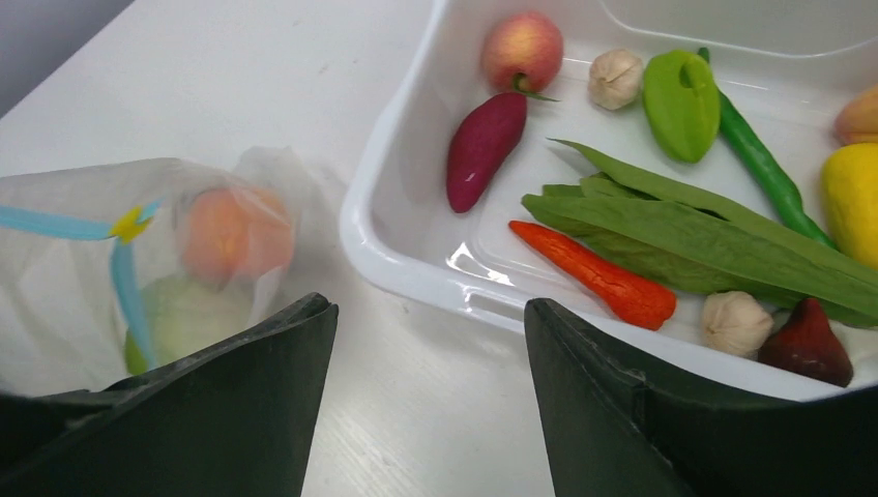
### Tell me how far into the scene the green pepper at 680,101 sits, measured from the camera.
36.8cm.

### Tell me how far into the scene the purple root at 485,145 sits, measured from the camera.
37.5cm.

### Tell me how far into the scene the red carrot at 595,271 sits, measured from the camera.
35.9cm.

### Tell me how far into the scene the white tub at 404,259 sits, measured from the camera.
25.5cm.

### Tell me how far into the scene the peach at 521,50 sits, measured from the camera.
37.5cm.

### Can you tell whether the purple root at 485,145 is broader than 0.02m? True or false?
True.

